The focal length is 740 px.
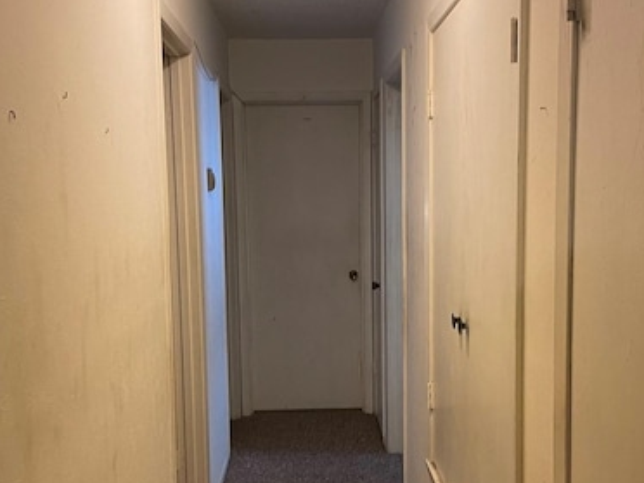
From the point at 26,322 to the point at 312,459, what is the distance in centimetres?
310

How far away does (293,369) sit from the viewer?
16.2ft

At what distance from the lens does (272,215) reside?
16.1 feet

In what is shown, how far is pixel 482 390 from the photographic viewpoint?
1817 millimetres

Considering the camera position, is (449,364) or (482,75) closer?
(482,75)

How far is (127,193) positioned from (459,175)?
2.92ft

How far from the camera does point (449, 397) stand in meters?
2.24

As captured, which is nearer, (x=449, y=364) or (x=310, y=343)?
(x=449, y=364)

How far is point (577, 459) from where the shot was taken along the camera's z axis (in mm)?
1134

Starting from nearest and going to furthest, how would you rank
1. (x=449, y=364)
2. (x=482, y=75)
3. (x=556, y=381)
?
1. (x=556, y=381)
2. (x=482, y=75)
3. (x=449, y=364)

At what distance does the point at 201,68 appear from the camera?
3.22 meters

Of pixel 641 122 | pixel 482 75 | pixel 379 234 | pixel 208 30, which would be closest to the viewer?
pixel 641 122

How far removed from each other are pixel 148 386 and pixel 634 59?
1479 millimetres

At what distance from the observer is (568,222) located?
117cm

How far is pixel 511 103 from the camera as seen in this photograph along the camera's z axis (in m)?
1.53

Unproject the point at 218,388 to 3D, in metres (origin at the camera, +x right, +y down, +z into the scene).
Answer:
(-0.50, 0.72, 3.58)

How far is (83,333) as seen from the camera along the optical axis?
1399 mm

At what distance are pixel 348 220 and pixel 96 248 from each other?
11.3ft

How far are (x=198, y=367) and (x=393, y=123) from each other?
1.70m

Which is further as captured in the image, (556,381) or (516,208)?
(516,208)

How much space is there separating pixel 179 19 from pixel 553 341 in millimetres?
1936

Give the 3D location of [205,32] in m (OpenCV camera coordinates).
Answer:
(-0.53, -0.95, 3.46)

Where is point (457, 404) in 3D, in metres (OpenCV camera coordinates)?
(0.39, 0.47, 2.11)
